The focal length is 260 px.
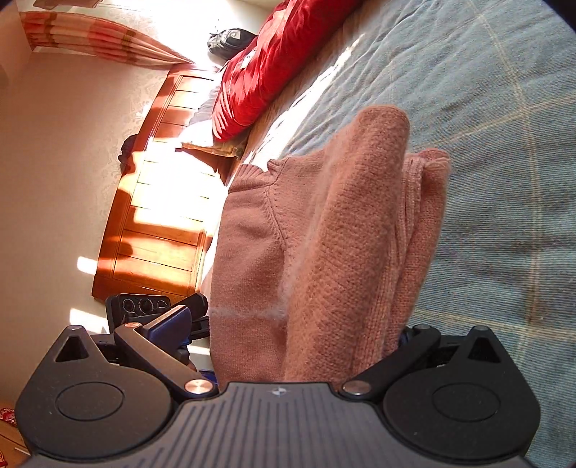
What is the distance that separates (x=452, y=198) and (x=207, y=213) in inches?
48.08

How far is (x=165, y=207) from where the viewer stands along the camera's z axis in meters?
1.224

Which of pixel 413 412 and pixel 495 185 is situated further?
pixel 495 185

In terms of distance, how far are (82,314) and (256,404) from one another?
146.9 cm

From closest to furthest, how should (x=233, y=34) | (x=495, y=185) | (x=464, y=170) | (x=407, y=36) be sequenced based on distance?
(x=495, y=185) → (x=464, y=170) → (x=407, y=36) → (x=233, y=34)

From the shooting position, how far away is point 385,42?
0.297 meters

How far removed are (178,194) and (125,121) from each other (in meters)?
0.604

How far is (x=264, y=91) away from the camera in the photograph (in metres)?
0.763

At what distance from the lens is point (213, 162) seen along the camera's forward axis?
1313 mm

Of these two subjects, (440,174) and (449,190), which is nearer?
(440,174)

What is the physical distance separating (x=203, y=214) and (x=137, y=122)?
709 millimetres

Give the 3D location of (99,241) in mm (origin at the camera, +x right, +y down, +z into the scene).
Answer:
(-925, -35, 1151)

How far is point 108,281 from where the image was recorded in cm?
110.8

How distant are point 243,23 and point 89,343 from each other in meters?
2.454

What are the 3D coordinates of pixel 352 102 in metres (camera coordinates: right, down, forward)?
(0.113, -0.228, 0.363)

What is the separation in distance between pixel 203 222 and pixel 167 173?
1.050ft

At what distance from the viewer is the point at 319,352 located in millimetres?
91

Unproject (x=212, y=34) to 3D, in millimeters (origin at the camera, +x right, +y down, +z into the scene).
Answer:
(-495, -1585, 1471)

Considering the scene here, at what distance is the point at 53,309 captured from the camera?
1004 millimetres

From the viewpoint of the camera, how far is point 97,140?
116.8 cm

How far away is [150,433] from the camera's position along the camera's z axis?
0.124 ft

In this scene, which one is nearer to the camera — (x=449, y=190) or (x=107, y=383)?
(x=107, y=383)

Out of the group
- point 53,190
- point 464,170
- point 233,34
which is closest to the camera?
point 464,170
